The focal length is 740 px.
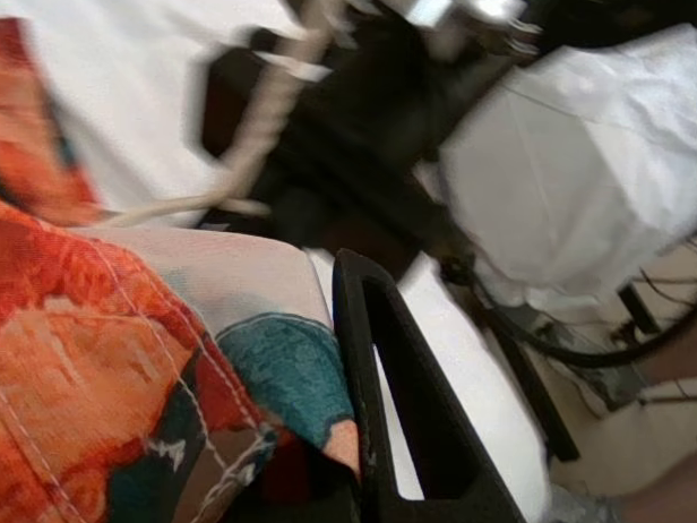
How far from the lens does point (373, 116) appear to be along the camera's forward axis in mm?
275

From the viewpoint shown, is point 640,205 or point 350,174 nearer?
point 350,174

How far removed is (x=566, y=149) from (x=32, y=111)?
744 millimetres

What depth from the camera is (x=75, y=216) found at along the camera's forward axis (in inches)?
16.20

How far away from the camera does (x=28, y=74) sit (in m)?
0.433

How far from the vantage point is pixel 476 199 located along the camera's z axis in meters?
1.094

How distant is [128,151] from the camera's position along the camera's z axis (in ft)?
1.538

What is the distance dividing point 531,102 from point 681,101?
0.725 feet

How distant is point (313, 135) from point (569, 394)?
152.9 cm

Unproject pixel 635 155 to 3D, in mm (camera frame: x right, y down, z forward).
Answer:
(365, -135, 1007)

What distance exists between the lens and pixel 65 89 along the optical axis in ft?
1.490

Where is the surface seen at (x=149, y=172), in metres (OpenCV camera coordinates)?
(-0.131, -0.058, 0.473)

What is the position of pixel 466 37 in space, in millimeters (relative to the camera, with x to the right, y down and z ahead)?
(40, -78, 269)

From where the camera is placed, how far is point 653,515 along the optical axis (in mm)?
1426

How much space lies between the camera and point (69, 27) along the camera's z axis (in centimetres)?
47.4

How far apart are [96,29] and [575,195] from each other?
713 mm

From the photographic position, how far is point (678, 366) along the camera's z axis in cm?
152.9

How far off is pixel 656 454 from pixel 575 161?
1.013 meters

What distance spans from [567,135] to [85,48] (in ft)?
2.254

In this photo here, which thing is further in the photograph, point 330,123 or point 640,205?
point 640,205
